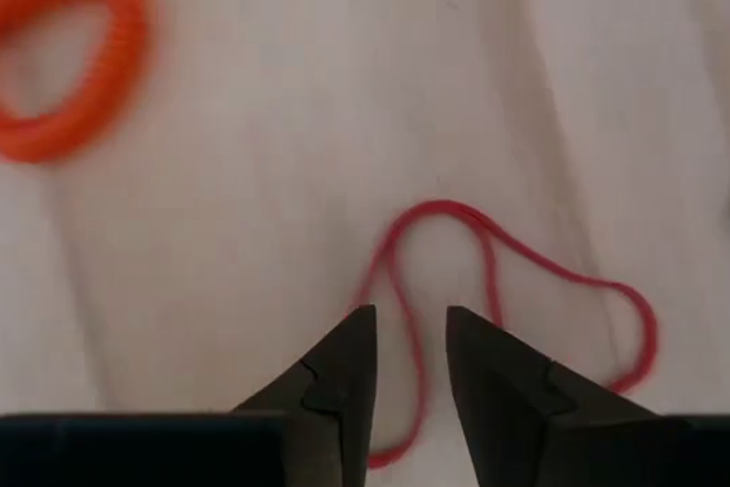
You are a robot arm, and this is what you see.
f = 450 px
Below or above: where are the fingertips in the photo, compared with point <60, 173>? below
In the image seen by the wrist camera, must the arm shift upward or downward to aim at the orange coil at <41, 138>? up
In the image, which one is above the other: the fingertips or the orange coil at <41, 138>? the orange coil at <41, 138>
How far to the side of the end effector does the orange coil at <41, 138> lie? left by 3.8 in
